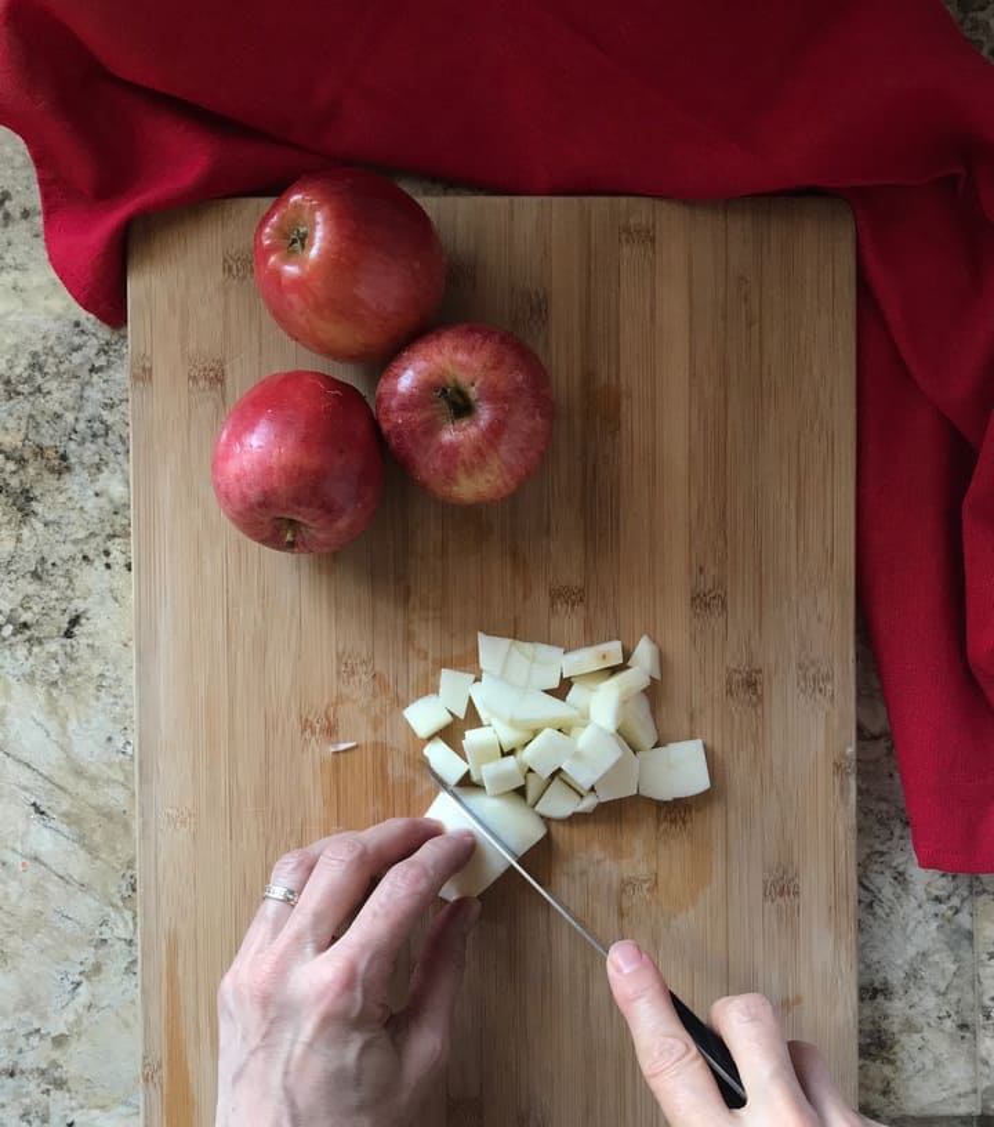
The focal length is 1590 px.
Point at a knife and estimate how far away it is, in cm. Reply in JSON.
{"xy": [684, 1011], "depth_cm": 62.9}
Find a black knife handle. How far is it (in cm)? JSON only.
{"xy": [713, 1054], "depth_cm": 61.7}
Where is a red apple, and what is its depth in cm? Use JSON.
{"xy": [348, 264], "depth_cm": 63.9}
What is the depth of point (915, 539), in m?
0.701
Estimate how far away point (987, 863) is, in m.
0.700
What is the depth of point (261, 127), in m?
0.686
